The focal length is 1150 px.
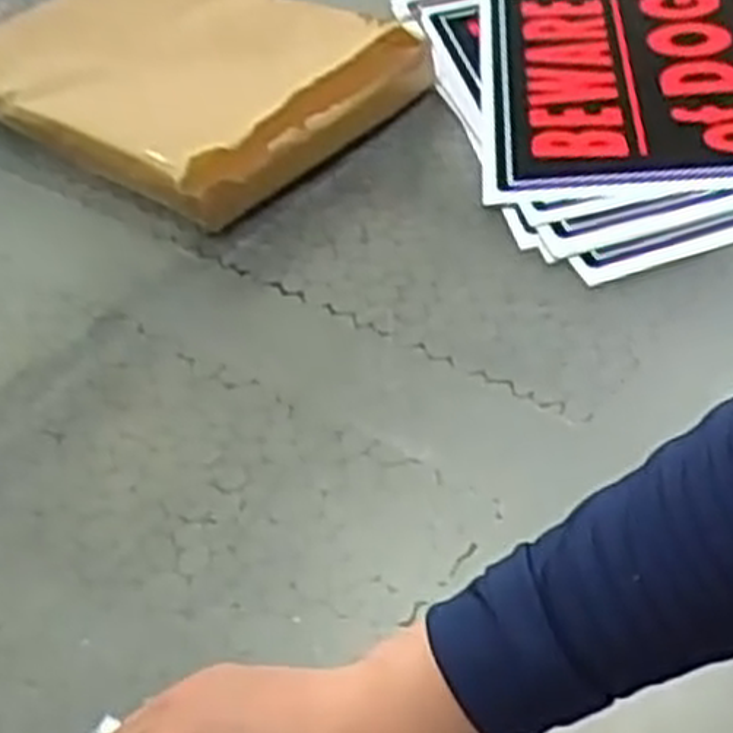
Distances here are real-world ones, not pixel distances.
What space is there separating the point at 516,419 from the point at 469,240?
7.11 inches

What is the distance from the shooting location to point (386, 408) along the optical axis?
701mm

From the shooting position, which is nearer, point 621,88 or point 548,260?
point 548,260

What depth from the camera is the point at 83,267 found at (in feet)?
2.71

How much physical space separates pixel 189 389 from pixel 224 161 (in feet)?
0.63

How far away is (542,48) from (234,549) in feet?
1.86

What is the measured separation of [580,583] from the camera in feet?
1.31

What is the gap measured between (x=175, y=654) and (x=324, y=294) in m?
0.29

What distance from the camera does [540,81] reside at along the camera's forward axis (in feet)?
3.13

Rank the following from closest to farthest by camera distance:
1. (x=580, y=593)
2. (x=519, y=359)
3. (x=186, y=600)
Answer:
(x=580, y=593)
(x=186, y=600)
(x=519, y=359)

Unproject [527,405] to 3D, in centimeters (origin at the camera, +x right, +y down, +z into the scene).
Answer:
(9.7, 2.3, 68.5)

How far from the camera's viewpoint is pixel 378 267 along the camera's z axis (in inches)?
31.26

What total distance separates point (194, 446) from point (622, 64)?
50.2 cm

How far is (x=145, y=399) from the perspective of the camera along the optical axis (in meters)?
0.73

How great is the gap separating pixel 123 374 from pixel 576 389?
289mm

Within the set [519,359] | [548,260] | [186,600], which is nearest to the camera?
[186,600]

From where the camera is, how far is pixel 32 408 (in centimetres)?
74.9

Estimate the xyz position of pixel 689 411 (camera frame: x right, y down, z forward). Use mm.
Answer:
(191, 26, 666)

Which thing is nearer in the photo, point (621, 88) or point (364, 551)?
point (364, 551)

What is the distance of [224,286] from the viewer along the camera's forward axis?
2.644 feet

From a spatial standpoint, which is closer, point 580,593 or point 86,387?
point 580,593

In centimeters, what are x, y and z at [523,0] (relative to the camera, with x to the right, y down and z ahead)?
(14.4, -33.3, 105.9)

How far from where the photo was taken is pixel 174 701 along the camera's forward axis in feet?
1.44
